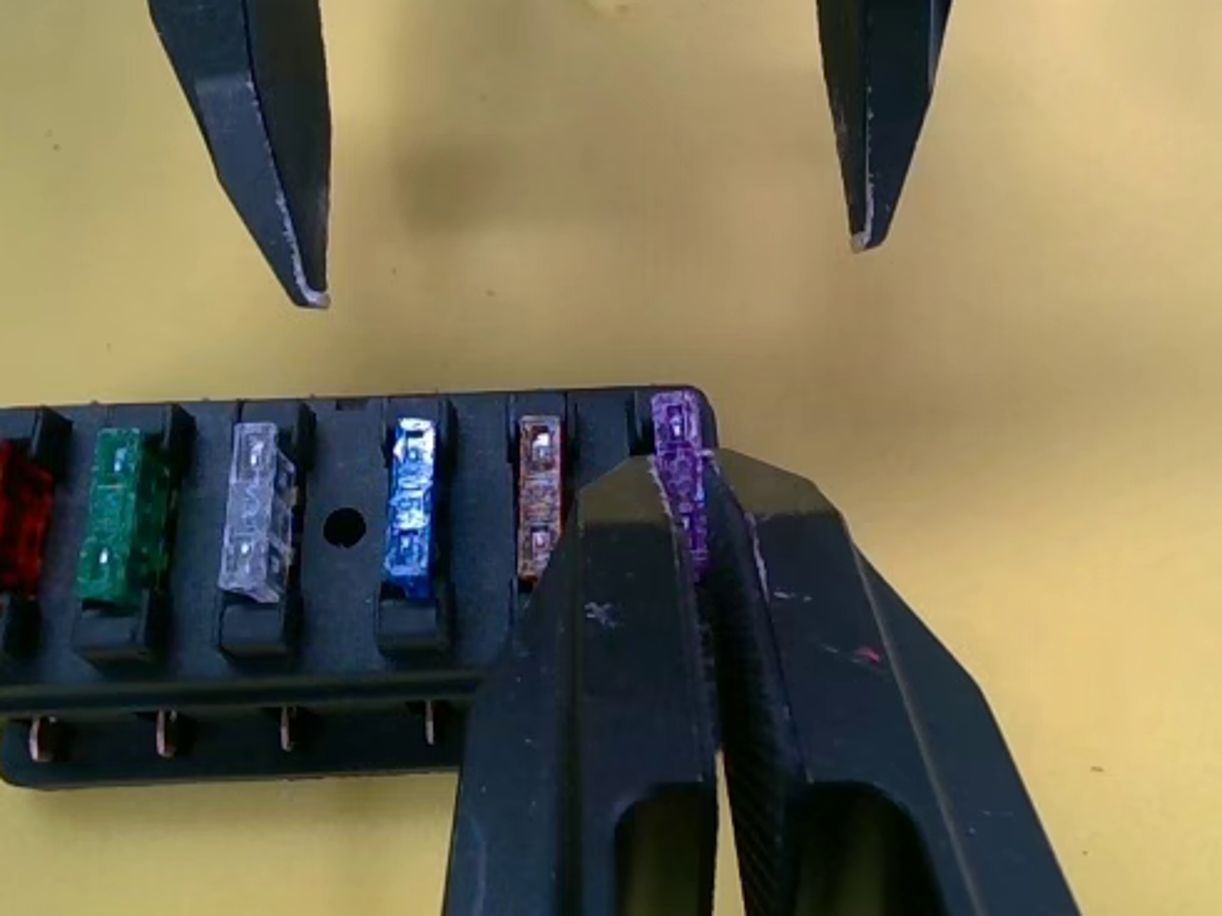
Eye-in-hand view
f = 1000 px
Input: How long is the green fuse at 123,566 at its longest point?
Output: 2 centimeters
Input: what is distance between the green fuse at 123,566 and the red fuse at 1,491
Output: 2 centimeters
Input: What's the z-distance of the purple fuse at 675,409 from the camera?
Output: 11 centimeters
